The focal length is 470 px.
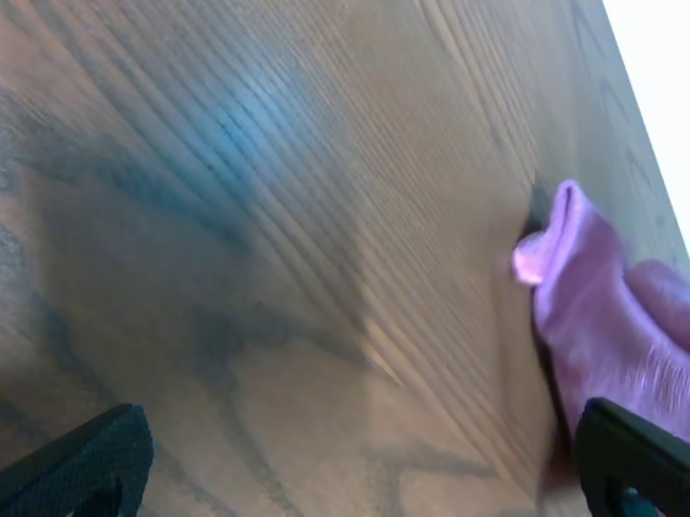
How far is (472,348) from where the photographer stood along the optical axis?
0.897 ft

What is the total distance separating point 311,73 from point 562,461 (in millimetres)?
331

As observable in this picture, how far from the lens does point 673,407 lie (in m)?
0.231

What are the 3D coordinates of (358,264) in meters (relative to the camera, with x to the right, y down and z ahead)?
(0.006, 0.003, 0.214)

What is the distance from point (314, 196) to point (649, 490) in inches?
6.11

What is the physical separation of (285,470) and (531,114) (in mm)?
310

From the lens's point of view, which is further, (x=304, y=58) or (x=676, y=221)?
(x=676, y=221)

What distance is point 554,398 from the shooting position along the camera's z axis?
1.137 ft

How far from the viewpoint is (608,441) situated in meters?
0.078

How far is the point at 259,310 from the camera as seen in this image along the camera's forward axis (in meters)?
0.176

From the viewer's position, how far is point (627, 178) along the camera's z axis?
20.85 inches

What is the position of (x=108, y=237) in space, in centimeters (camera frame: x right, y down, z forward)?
(-7.1, -0.6, 14.1)

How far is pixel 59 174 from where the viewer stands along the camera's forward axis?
133mm

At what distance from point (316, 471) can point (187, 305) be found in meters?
0.088

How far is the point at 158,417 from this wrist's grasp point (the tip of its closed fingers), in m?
0.081

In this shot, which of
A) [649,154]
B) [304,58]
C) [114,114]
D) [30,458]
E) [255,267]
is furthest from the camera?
[649,154]

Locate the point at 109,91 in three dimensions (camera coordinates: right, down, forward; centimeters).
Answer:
(-7.2, -5.1, 14.4)

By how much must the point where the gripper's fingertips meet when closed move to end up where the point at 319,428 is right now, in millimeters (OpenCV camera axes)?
(-11, 36, 96)

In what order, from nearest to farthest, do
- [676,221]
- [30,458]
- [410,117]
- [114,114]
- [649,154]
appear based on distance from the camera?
[30,458] < [114,114] < [410,117] < [649,154] < [676,221]

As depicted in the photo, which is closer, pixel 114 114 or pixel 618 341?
pixel 114 114

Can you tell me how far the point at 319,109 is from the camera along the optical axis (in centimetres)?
20.4

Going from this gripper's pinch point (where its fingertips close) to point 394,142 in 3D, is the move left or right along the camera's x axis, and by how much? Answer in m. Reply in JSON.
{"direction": "right", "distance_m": 0.024}

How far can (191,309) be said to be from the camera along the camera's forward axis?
157 millimetres

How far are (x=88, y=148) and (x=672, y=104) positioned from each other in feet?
2.318

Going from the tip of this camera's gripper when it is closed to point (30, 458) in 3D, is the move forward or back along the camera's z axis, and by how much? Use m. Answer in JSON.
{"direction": "back", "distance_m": 0.023}

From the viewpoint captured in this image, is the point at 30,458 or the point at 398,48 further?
the point at 398,48

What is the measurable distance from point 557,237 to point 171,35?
0.851 feet
